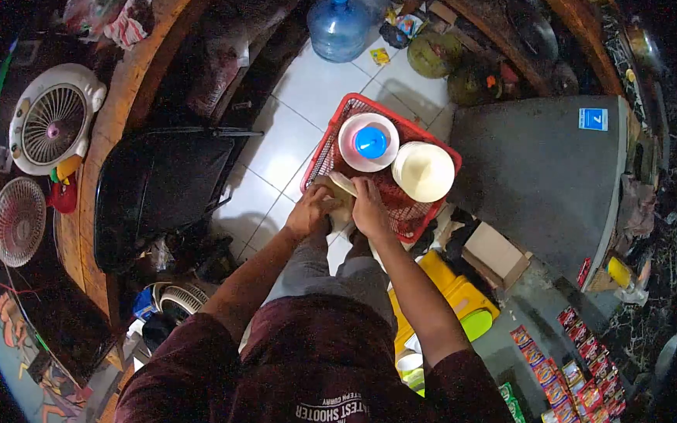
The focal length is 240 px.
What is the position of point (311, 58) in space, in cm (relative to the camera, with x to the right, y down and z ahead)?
(-14.0, -81.7, 107.9)

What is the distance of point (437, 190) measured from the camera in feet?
1.895

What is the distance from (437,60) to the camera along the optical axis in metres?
0.931

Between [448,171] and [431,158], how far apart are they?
2.20 inches

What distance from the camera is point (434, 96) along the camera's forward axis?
3.727ft

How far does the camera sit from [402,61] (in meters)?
1.079

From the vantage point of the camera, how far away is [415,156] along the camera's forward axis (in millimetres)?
566

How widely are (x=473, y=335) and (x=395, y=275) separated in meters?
1.110

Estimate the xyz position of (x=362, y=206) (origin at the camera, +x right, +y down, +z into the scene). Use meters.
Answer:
(0.051, -0.012, 0.519)

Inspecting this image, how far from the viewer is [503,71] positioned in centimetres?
82.6

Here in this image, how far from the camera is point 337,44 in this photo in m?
0.889

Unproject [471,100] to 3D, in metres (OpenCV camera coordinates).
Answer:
(0.705, -0.592, 1.026)

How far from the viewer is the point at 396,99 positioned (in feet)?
3.872

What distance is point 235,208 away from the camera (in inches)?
53.05

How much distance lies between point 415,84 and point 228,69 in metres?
0.953

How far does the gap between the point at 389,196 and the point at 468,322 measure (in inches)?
34.27
